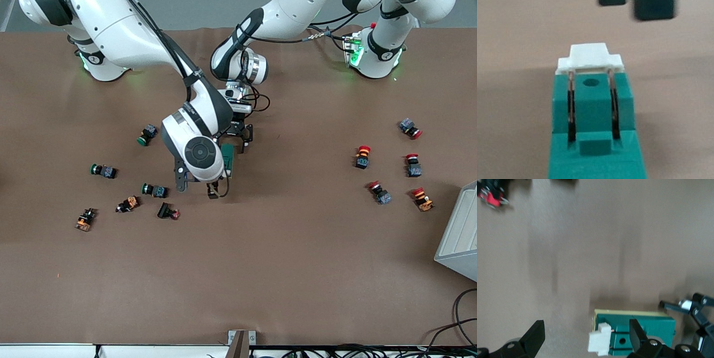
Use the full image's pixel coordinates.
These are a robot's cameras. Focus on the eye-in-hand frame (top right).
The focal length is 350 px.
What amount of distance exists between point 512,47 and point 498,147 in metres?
0.153

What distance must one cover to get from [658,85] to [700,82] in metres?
0.035

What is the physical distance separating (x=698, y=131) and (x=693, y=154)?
24 millimetres

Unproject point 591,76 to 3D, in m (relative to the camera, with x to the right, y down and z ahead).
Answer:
(-0.002, -0.007, 0.190)

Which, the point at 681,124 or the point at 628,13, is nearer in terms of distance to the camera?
the point at 681,124

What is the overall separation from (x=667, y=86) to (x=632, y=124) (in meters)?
0.110

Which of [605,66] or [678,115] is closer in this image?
[605,66]

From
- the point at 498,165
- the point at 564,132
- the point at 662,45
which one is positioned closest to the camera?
the point at 564,132

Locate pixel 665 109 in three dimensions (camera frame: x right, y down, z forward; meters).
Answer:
(0.050, 0.015, 0.246)

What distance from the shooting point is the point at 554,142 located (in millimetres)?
166

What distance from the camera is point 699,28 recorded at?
0.386m

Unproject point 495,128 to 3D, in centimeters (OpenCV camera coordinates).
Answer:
(-6.6, 2.6, 23.0)

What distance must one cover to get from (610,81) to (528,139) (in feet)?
0.225

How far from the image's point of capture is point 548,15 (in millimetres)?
427

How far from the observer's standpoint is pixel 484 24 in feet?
1.325

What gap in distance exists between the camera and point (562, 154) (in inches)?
6.27

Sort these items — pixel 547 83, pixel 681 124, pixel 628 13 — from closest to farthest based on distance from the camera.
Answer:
pixel 681 124 → pixel 547 83 → pixel 628 13

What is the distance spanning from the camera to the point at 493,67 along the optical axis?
307mm

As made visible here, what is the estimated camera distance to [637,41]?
0.355m

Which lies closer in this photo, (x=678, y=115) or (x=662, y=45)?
(x=678, y=115)

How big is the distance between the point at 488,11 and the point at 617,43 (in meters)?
0.190

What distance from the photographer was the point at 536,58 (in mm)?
323

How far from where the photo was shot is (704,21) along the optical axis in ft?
1.332
